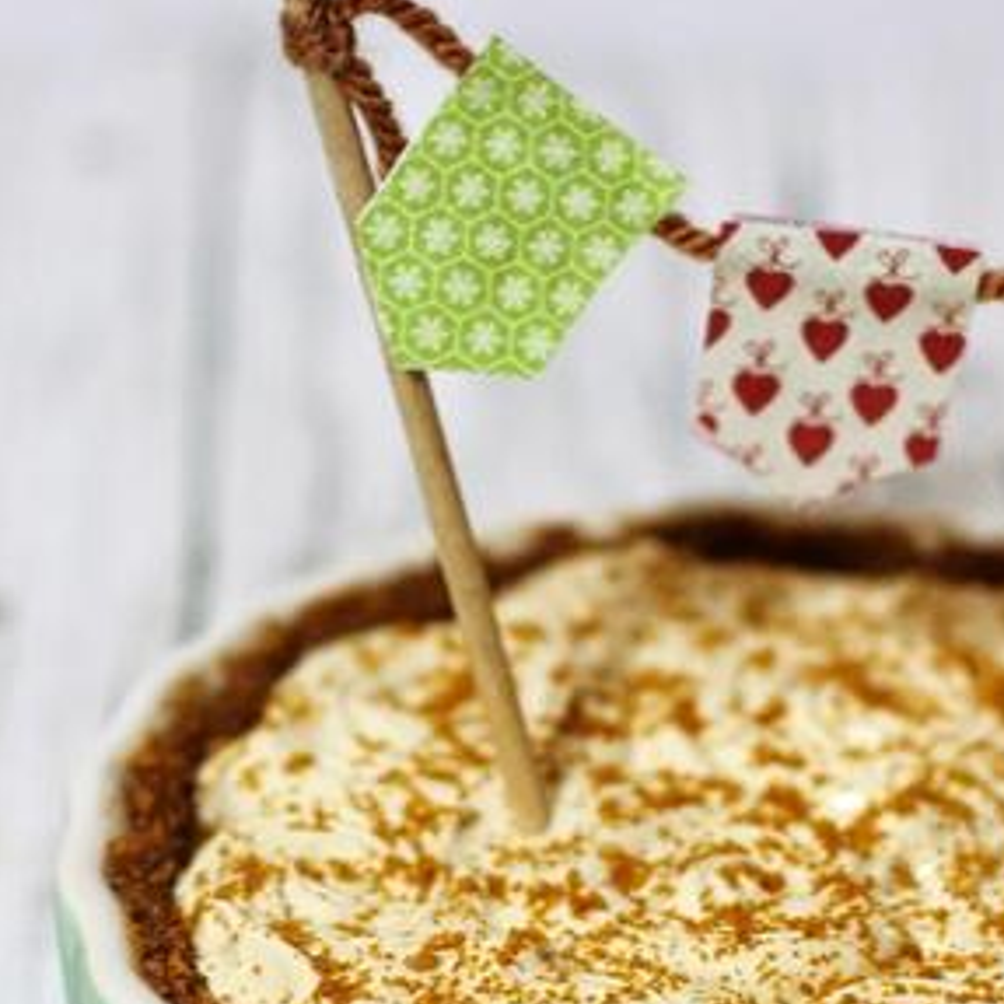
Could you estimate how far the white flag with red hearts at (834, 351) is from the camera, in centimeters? 38.1cm
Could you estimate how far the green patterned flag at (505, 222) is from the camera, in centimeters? 36.7cm
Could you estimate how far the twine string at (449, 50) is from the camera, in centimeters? 36.9cm
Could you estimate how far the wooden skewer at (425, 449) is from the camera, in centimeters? 38.0cm
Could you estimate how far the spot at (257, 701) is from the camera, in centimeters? 41.4cm
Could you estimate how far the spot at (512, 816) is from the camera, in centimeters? 39.0cm
